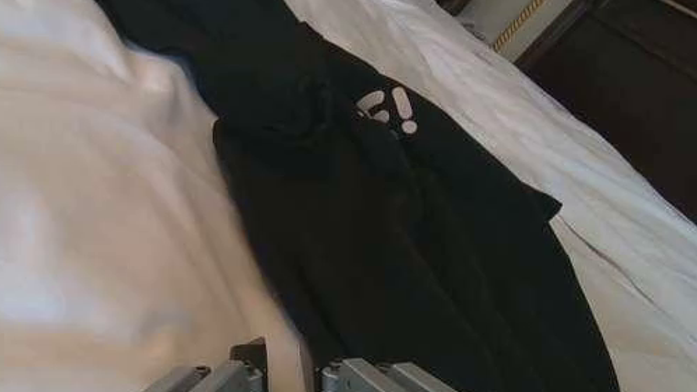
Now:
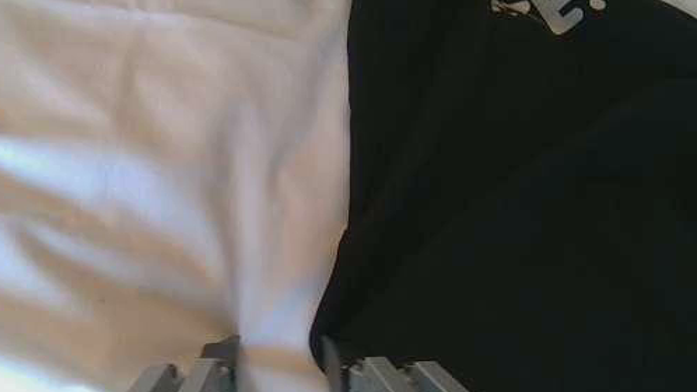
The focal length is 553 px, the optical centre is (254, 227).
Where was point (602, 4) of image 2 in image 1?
[414, 128]
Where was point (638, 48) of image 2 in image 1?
[447, 173]
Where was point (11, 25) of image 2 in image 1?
out of view
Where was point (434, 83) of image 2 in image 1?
[263, 190]
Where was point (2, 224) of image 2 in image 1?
out of view
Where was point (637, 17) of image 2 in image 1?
[445, 145]
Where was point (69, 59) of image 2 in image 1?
out of view
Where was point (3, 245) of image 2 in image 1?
out of view
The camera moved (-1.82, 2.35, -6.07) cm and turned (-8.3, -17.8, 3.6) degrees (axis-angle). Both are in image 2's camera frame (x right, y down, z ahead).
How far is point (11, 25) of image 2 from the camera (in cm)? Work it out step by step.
Match in image 1: out of view, so can't triangulate
Depth by eye ≈ 25.9 cm
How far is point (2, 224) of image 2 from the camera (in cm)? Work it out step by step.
Match in image 1: out of view, so can't triangulate
Depth by eye ≈ 19.6 cm
